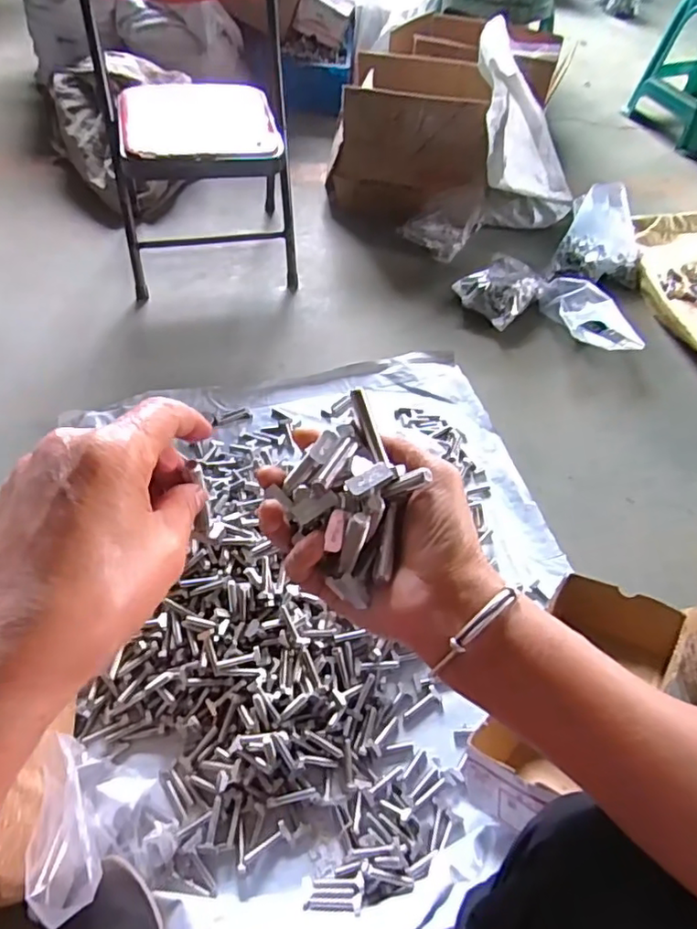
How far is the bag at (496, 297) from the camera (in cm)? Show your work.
Edges: (473, 311), (523, 262)
Physical size ≈ 14.3 cm
Apparent size = sqrt((523 - 473)^2 + (311 - 262)^2) = 70 px
Focal length ≈ 580 px
Depth = focal length * physical size / apparent size = 580 * 14.3 / 70 = 118.5 cm
